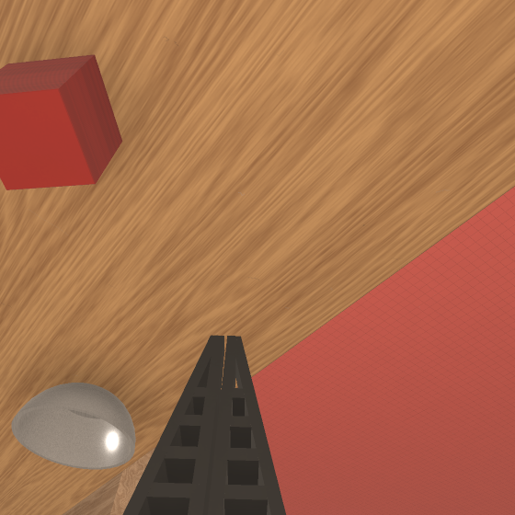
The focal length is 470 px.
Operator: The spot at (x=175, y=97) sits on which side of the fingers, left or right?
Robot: I'd say left.
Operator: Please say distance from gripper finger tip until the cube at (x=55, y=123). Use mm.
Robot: That's about 105 mm.
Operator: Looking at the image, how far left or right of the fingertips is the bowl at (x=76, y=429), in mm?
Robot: 137 mm to the left or so.
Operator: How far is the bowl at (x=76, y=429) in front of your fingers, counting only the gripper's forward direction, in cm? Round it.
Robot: About 11 cm, forward only.
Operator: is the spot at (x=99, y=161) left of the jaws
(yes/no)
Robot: yes
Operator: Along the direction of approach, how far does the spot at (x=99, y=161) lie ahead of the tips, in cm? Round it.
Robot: About 7 cm, forward only.
